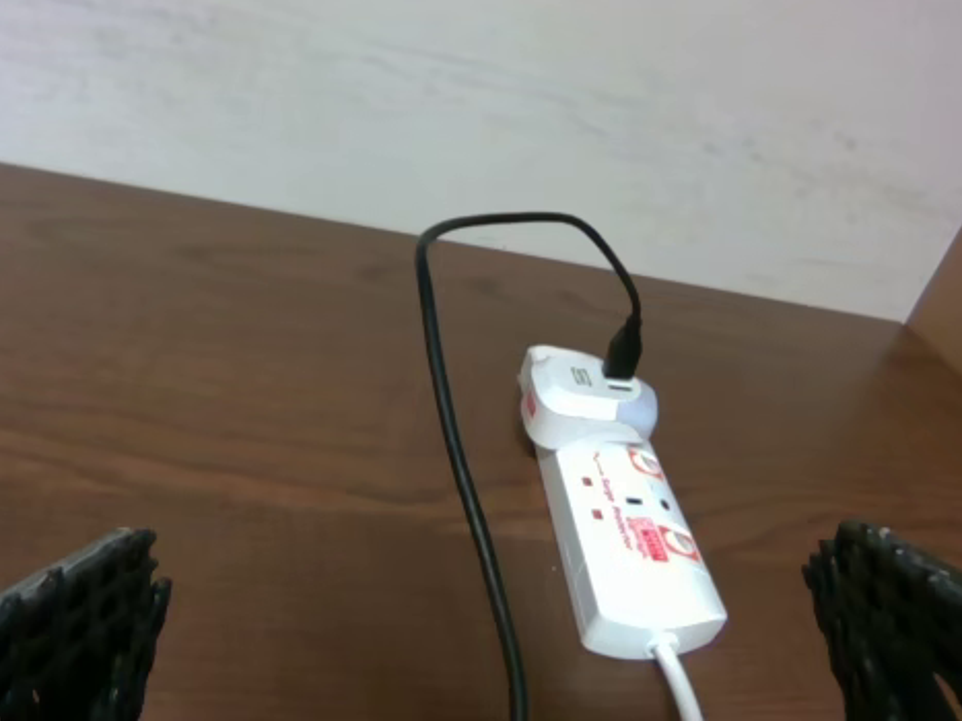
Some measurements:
What distance separates the white power strip seen at x=649, y=610 from the camera? Answer: Maybe 28.2 cm.
What translation, sideways and vertical only, points the jaws at the white power strip seen at x=649, y=610? Answer: Adjust 7.4 cm right and 14.7 cm down.
